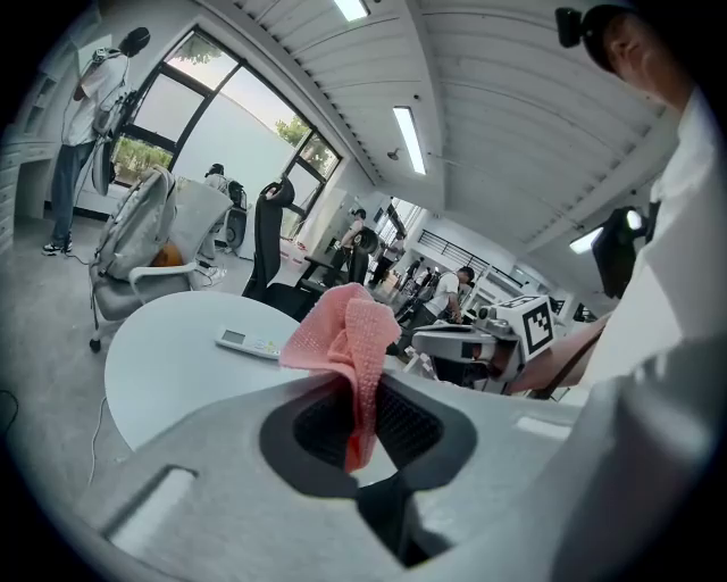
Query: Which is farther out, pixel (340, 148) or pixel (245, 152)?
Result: pixel (340, 148)
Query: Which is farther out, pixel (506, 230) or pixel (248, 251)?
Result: pixel (506, 230)
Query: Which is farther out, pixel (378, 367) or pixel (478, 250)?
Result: pixel (478, 250)
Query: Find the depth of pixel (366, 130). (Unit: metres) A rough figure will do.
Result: 2.7
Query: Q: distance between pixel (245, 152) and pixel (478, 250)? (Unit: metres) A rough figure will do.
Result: 5.3
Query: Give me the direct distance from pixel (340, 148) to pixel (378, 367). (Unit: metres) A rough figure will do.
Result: 4.7
